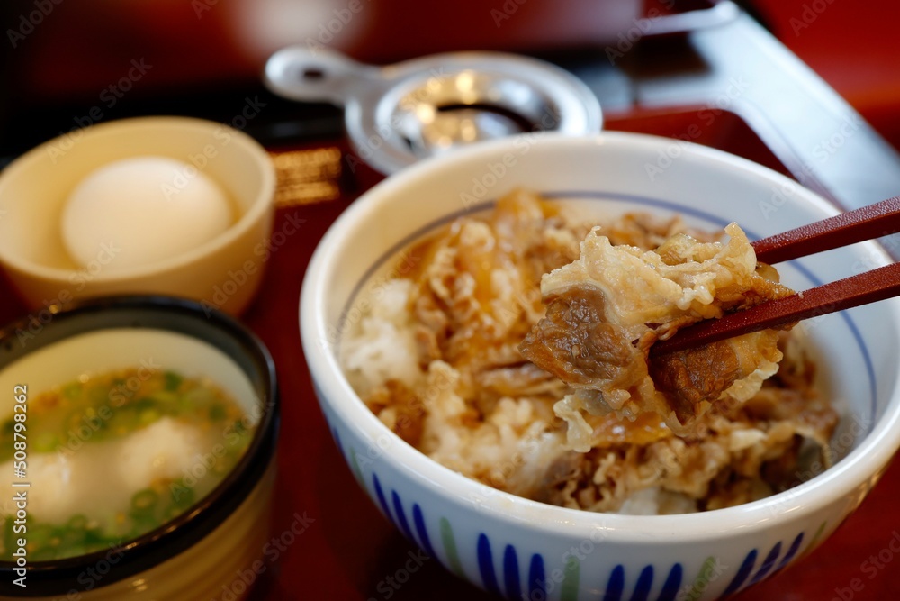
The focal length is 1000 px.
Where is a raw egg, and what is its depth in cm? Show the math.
Position in the image: (142, 213)
Edges: (61, 225), (227, 198)
Size in the image = sqrt((227 - 61)^2 + (225 - 198)^2) = 168 px
True size ≈ 5.6 cm
Distance = focal length * true size / size in the image = 1000 * 5.6 / 168 = 33.3 cm
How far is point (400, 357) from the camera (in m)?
0.28
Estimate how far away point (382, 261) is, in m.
0.29
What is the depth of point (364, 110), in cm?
39.3
